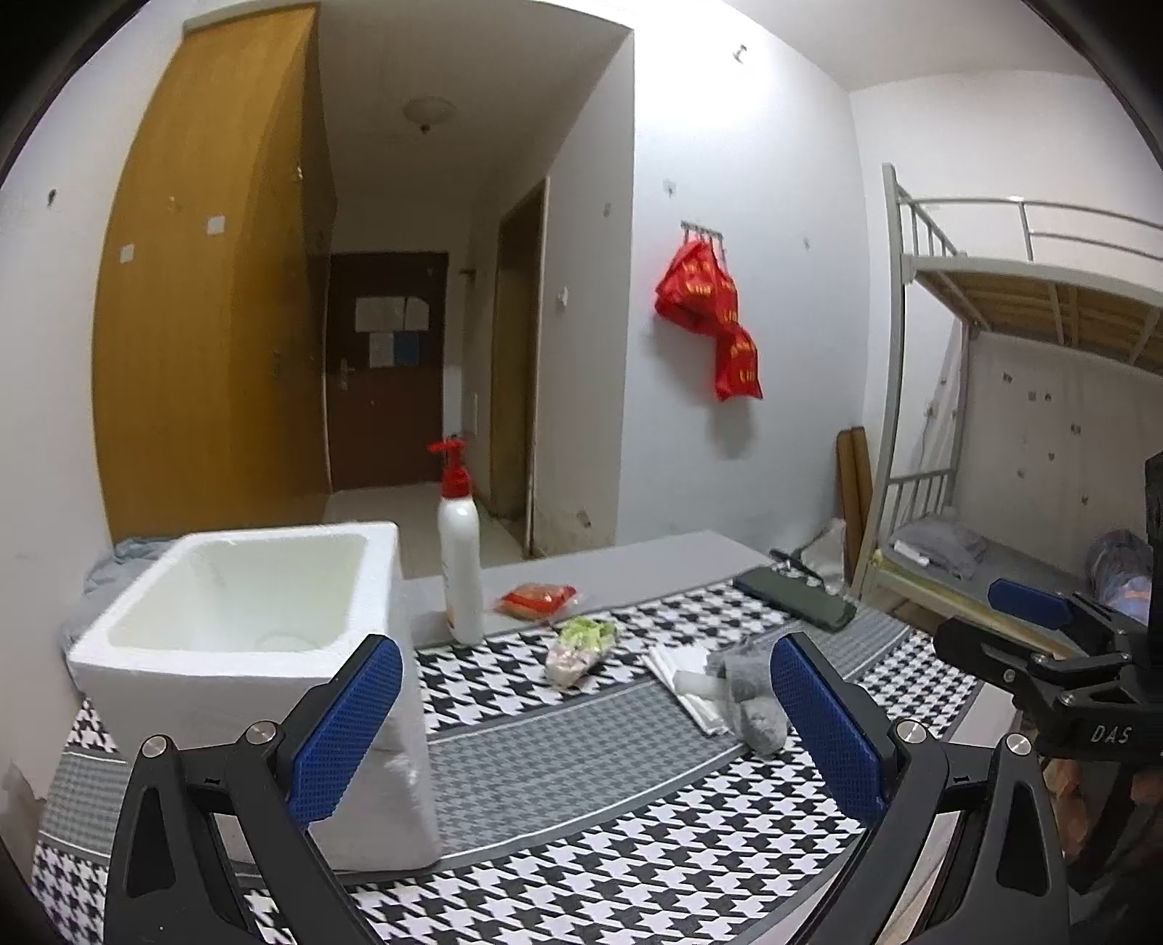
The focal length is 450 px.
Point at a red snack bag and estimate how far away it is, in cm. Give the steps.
Position in the image: (530, 602)
Opposite edges: (498, 601), (570, 601)
Apparent size = 570 - 498 = 72 px
Physical size: about 8.0 cm
Depth = focal length * physical size / apparent size = 450 * 8.0 / 72 = 50.0 cm
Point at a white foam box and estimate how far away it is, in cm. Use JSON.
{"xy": [219, 637], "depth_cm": 24.0}
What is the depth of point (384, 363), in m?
3.38
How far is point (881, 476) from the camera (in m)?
1.25
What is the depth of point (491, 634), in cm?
44.9
